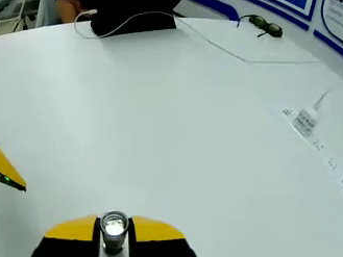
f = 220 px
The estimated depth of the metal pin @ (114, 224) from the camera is 11.9 cm.
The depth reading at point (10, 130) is 21.0 cm.
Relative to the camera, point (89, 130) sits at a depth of 24.1 cm.
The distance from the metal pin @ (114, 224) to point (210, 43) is 50.8 cm.
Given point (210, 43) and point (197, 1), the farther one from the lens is point (197, 1).
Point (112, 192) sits 19.2 cm from the camera.
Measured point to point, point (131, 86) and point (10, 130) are 18.2 cm apart.
